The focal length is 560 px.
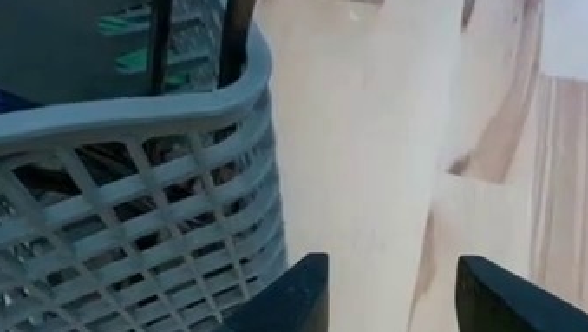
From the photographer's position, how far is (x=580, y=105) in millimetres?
279

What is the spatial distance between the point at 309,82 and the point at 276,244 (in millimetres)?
141

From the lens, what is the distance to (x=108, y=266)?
0.14 m

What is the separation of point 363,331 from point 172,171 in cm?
13.0

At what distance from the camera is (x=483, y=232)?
0.792ft

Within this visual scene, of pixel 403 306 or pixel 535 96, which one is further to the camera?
pixel 535 96

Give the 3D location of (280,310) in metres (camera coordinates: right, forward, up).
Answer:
(-0.002, 0.079, -0.020)

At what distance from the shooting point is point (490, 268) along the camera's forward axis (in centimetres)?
9.5

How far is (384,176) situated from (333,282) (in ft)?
0.19

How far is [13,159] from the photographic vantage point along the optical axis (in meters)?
0.10

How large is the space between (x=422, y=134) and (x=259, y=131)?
0.539ft

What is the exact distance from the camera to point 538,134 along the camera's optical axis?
0.885ft

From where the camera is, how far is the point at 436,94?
287 mm

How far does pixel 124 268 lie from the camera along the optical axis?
0.14m

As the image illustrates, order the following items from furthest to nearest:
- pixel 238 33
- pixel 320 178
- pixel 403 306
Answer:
pixel 320 178, pixel 403 306, pixel 238 33

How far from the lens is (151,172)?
117 mm

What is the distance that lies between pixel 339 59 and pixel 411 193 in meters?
0.09

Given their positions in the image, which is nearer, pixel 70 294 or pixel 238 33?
pixel 238 33

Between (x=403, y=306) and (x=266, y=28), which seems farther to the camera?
(x=266, y=28)

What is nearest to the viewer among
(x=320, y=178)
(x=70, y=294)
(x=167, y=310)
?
(x=70, y=294)

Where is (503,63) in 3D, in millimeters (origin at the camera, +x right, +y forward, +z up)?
(114, 298, 55)

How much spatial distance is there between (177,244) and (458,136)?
0.566ft

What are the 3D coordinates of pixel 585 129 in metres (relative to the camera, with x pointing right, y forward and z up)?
(0.145, 0.270, 0.018)
